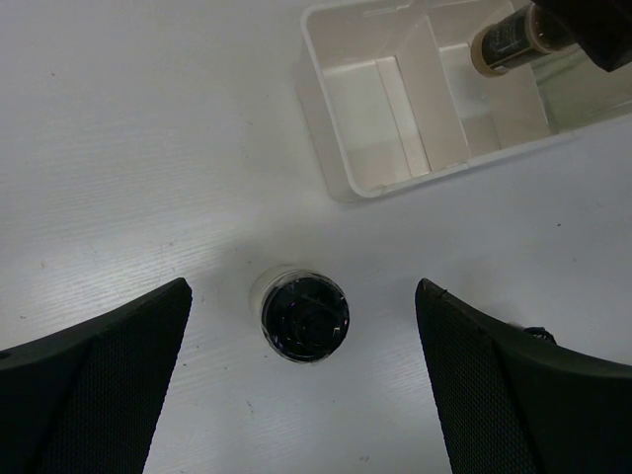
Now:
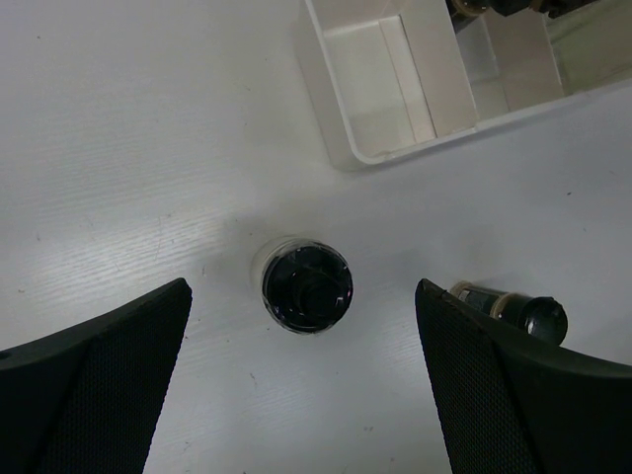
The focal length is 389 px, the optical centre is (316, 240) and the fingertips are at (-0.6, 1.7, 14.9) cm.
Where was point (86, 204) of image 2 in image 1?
[90, 233]
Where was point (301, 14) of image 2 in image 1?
[302, 54]
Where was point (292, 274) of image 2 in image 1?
[291, 303]
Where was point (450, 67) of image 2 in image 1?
[443, 107]
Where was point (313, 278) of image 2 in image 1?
[311, 309]
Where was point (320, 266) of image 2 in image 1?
[317, 296]
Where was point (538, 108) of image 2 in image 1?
[527, 145]
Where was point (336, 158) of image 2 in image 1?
[334, 190]
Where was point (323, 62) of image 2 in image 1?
[322, 101]
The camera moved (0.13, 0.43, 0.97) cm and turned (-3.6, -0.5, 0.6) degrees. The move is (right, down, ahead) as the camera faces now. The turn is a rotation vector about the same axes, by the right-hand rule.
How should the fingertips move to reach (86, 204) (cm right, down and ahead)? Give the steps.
Same point in image 1: (90, 233)
Lens distortion: small
Corrected for the turn = (90, 233) rotated by (3.6, 0.5, -0.6) degrees = (94, 211)
Shift in x = 94 − 86 = 8 px, too small to triangulate
Depth by eye ≈ 31.1 cm
Right of the camera ≈ -18.6 cm
Down from the camera ≈ -2.9 cm
Offset = (right, down, depth) − fingertips = (-18.6, -2.9, 31.1) − (-0.6, 1.7, 14.9) = (-18.0, -4.6, 16.2) cm
If I closed now, would that point be between the fingertips? no
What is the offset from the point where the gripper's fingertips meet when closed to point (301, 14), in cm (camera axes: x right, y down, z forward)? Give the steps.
Same point in image 1: (302, 54)
Lens distortion: small, but the point shifts too little to triangulate reliably
Depth by eye ≈ 27.6 cm
Right of the camera ≈ -1.0 cm
Down from the camera ≈ -16.2 cm
Offset = (right, down, depth) − fingertips = (-1.0, -16.2, 27.6) − (-0.6, 1.7, 14.9) = (-0.4, -17.9, 12.7) cm
If I closed now, would that point be between the fingertips? no
